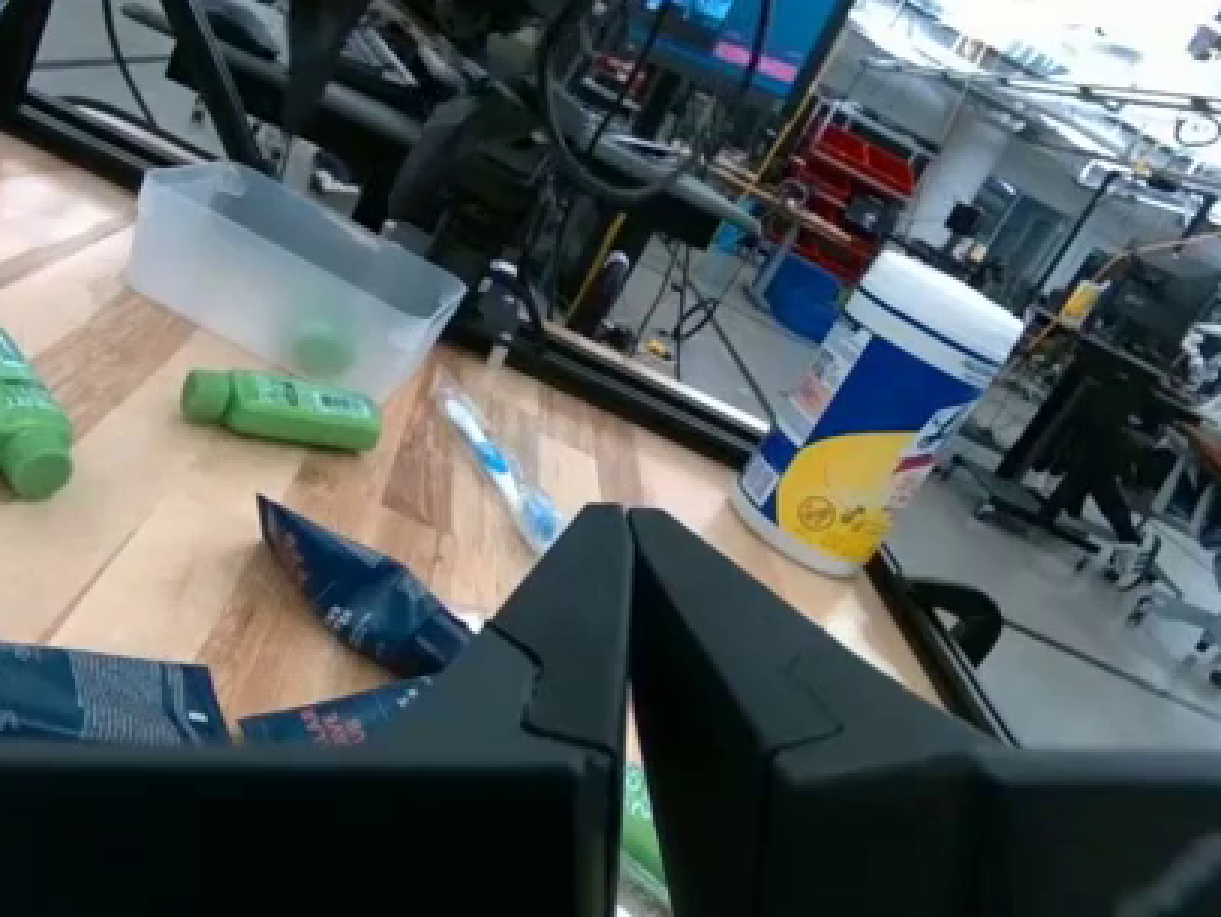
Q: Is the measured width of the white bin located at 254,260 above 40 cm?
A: No.
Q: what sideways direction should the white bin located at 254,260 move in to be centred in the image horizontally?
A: Right.
